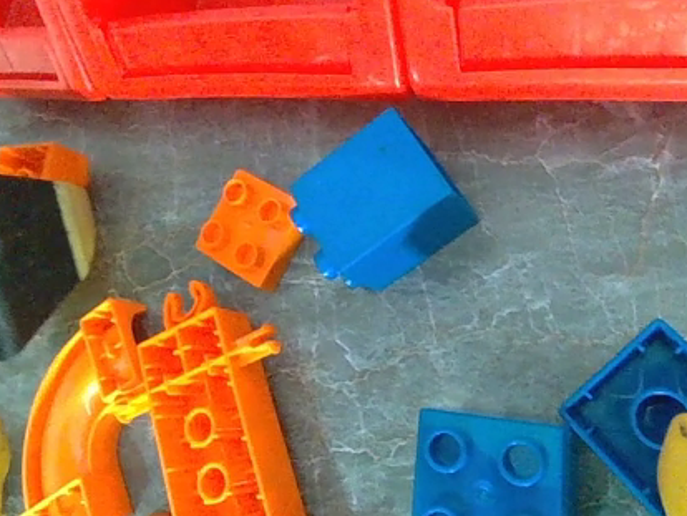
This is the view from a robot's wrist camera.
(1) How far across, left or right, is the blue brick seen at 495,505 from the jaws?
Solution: Right by 3cm
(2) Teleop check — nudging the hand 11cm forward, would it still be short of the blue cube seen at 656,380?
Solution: No
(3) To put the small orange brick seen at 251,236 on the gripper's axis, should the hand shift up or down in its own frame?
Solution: Down
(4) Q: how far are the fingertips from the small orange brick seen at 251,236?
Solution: Around 13cm
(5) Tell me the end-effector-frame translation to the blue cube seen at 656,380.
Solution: Right by 8cm, down by 3cm, forward by 5cm
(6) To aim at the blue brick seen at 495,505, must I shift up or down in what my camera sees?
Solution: Down
